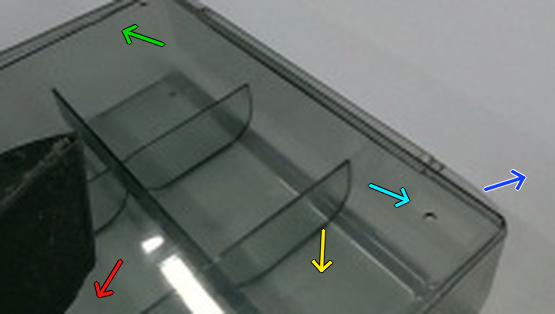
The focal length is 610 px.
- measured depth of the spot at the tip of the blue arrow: 22.8 centimetres.
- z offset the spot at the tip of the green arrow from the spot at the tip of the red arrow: 4.7 centimetres.
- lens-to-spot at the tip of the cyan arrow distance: 19.3 centimetres.
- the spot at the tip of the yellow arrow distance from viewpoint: 21.3 centimetres.
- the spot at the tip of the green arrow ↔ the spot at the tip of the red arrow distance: 11.3 centimetres.
